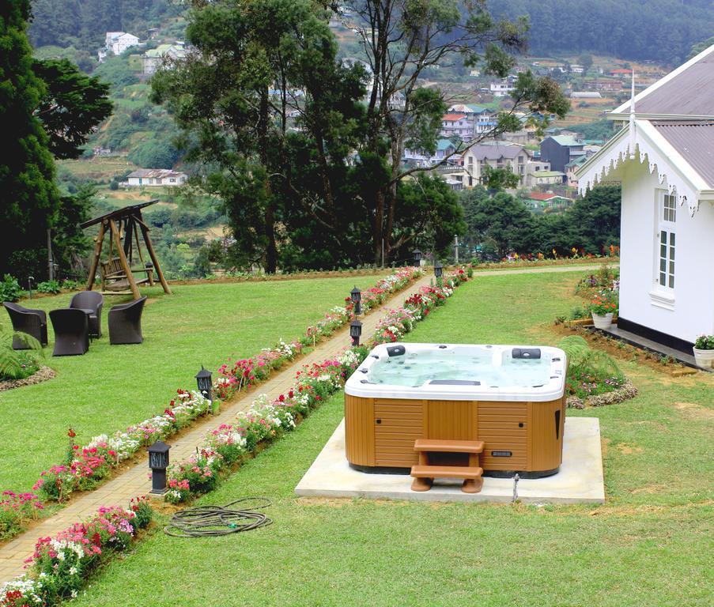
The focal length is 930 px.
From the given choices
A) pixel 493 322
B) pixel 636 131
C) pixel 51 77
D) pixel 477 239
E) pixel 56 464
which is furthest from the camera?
pixel 477 239

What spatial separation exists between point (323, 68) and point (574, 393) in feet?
63.3

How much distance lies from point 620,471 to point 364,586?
11.6ft

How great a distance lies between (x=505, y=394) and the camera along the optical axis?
8852 mm

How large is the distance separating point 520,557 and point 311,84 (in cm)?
2418

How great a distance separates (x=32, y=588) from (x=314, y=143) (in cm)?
2635

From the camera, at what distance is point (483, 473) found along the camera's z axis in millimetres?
9055

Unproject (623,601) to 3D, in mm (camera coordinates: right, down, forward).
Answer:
(1825, 2039, 6371)

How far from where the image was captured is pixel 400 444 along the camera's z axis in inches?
361

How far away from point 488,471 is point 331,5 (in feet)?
80.1

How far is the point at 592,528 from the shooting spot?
7.68 meters

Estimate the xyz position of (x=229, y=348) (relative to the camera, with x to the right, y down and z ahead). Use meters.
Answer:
(-2.13, 0.75, 15.55)

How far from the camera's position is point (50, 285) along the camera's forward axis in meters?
22.7

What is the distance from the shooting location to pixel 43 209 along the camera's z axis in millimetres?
23312

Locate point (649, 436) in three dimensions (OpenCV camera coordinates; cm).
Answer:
(322, 146, 1023)

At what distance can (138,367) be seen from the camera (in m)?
14.3

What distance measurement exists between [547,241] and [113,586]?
116ft

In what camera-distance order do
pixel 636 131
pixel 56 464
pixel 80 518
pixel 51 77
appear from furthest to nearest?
pixel 51 77
pixel 636 131
pixel 56 464
pixel 80 518

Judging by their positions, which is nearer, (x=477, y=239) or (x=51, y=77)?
(x=51, y=77)

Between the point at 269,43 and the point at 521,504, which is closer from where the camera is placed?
the point at 521,504

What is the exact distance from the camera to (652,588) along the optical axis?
21.4 ft

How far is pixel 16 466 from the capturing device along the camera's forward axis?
966 cm

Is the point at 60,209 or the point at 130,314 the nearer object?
the point at 130,314
